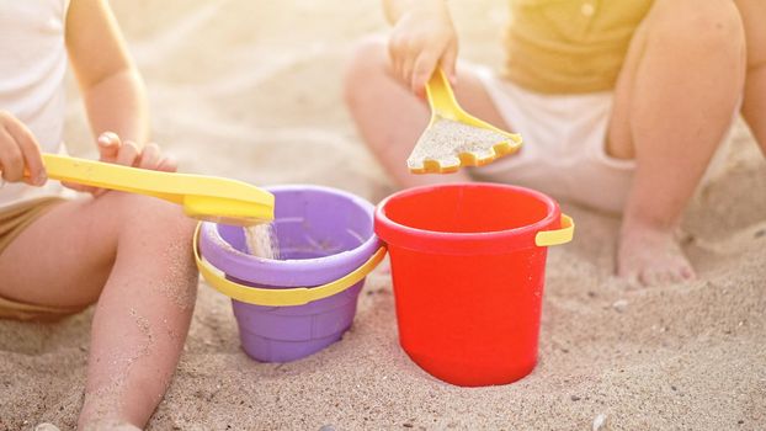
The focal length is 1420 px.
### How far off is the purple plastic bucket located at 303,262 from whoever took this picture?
117.7 cm

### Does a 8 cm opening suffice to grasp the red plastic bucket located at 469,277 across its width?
no

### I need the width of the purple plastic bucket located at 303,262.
16.4 cm

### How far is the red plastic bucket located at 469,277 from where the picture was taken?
115.4 cm

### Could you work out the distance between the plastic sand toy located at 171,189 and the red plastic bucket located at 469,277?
25.0 cm

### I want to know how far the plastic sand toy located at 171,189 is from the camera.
112.3 cm

